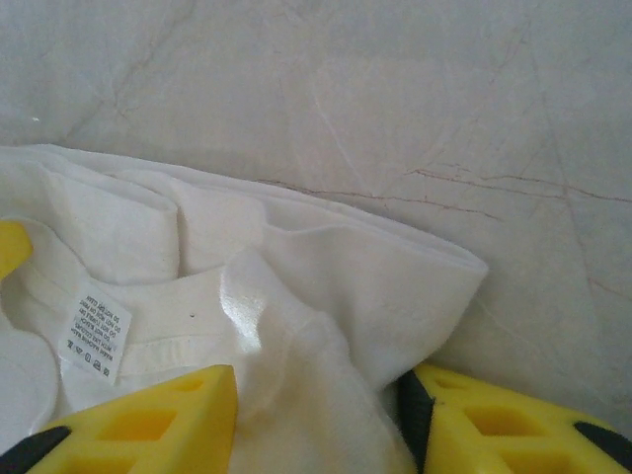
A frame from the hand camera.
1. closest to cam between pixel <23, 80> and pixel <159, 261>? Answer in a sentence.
Between pixel <159, 261> and pixel <23, 80>, the nearer to the camera turns out to be pixel <159, 261>.
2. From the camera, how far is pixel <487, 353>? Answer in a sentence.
The distance from the camera to pixel <487, 353> is 0.082 m.
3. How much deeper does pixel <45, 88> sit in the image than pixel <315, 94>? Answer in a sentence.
Pixel <45, 88> is farther from the camera than pixel <315, 94> by 0.073 m.
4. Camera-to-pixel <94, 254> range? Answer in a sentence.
From the lens, pixel <94, 254> is about 0.130 m away.
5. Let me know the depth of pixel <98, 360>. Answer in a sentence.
From where the picture was taken, pixel <98, 360> is about 0.125 m away.
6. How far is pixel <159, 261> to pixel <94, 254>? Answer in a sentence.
distance from pixel <159, 261> to pixel <94, 254> is roughly 0.032 m
